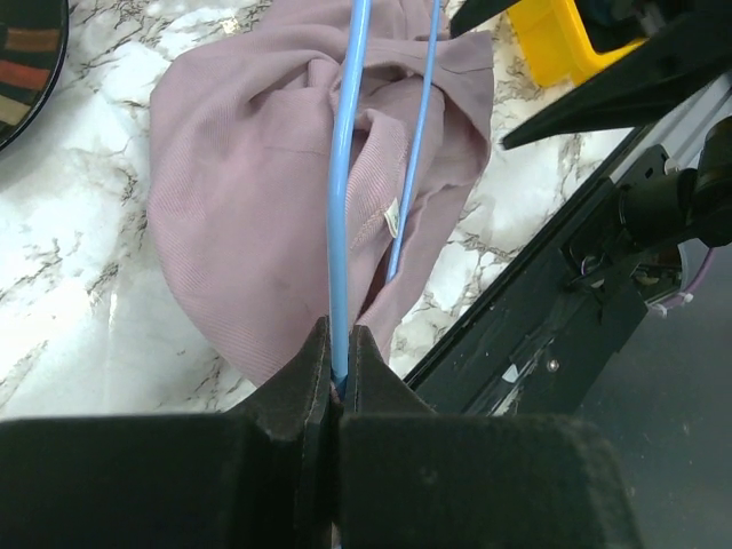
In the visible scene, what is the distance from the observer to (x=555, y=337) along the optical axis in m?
0.382

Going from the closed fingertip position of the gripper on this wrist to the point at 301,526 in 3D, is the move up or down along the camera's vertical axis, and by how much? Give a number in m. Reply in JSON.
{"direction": "down", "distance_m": 0.018}

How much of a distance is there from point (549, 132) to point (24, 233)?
0.275m

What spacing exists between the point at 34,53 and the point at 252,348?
0.601 ft

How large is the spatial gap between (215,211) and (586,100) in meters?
0.181

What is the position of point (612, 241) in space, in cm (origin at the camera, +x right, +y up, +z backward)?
(22.8, 3.6, -41.6)

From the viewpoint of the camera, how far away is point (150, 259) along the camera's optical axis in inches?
10.02

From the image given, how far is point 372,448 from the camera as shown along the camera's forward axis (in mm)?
32

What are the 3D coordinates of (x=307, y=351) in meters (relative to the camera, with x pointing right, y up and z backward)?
(-0.016, -0.018, -0.115)

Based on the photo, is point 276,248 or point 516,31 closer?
point 276,248

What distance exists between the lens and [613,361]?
0.412 meters

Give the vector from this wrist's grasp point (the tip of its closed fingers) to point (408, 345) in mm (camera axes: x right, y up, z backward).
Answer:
(35, -28, -171)

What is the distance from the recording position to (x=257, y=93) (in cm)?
24.7

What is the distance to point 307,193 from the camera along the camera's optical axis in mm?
235

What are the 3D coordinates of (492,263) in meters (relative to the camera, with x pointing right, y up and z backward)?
(0.100, 0.013, -0.364)

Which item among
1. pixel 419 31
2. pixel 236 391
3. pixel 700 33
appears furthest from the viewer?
pixel 419 31

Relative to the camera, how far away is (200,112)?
0.727 feet

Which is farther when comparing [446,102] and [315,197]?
[446,102]

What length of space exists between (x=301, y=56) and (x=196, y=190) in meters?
0.109

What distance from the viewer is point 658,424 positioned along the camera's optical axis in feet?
1.405

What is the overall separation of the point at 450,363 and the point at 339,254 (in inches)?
9.88

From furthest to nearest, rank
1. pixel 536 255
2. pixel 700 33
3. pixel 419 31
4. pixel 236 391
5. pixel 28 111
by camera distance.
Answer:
pixel 536 255 → pixel 419 31 → pixel 236 391 → pixel 28 111 → pixel 700 33

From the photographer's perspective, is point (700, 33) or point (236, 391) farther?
point (236, 391)

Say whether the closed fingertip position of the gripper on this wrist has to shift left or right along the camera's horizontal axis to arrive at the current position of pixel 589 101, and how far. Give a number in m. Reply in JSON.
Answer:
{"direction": "right", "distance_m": 0.105}

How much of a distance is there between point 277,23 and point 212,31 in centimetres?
4.2

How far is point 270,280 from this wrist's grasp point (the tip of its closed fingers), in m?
0.084

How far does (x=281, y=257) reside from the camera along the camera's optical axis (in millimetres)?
225
